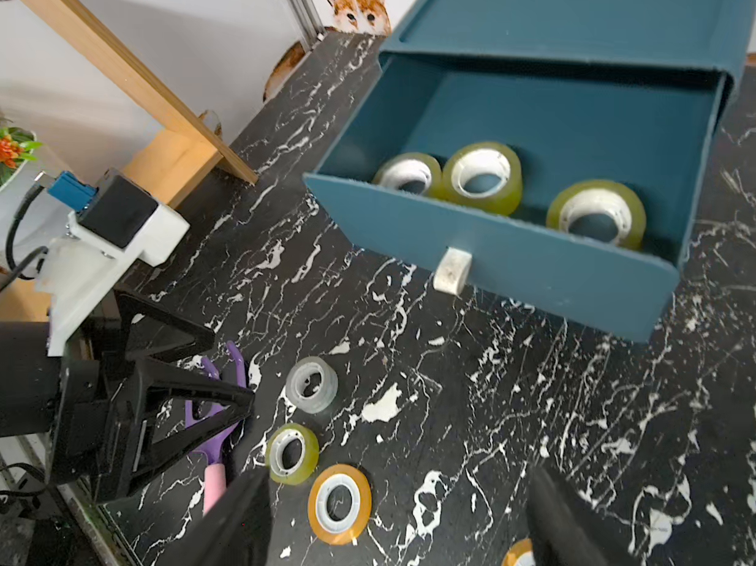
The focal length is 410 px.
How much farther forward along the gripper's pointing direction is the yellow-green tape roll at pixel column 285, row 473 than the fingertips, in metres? About 0.176 metres
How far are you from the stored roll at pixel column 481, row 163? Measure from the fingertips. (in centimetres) About 20.4 centimetres
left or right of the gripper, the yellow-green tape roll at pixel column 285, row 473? Left
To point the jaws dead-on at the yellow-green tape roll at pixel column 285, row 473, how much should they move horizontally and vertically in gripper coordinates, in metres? Left 0.102 metres, then down 0.230 metres
